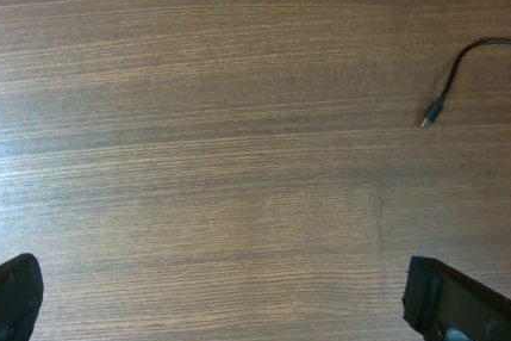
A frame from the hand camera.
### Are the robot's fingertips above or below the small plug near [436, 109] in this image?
below

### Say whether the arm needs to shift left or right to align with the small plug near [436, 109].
right

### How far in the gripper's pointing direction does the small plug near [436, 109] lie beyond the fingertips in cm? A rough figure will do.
around 23 centimeters

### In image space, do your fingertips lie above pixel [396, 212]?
no

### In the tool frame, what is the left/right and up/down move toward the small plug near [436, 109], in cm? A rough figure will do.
17 centimeters right and 4 centimeters down

